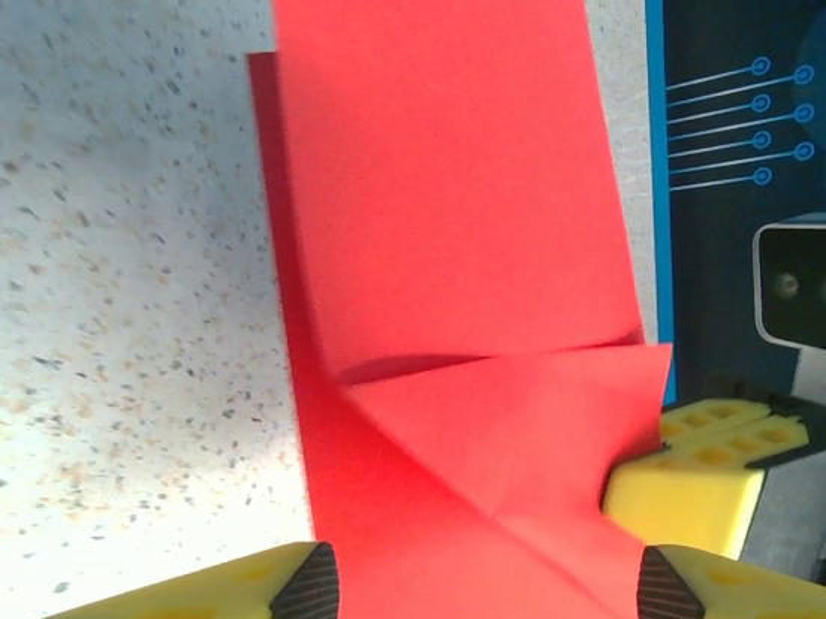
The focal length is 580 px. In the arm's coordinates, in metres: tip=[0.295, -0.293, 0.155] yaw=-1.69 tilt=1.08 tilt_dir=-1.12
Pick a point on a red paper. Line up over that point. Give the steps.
Red paper: at (476, 377)
Where the gripper would land: (82, 476)
Gap right in the image ≈ 0.035 m
Gap up in the image ≈ 0.030 m
Image right, in the arm's axes = (cos(yaw), sin(yaw)) = (cos(-1.69), sin(-1.69)) = (-0.119, -0.993)
Image up, in the arm's axes = (-sin(yaw), cos(yaw)) = (0.993, -0.119)
Move = gap right * image right + gap up * image up = 0.035 * (-0.119, -0.993) + 0.030 * (0.993, -0.119) = (0.026, -0.038) m
Goal = tip + move = (0.295, -0.293) + (0.026, -0.038) = (0.321, -0.331) m
Distance to move = sqrt(0.026^2 + (-0.038)^2) = 0.046 m
Lined up to begin with (within 0.02 m)? 0.046 >= 0.02, so no
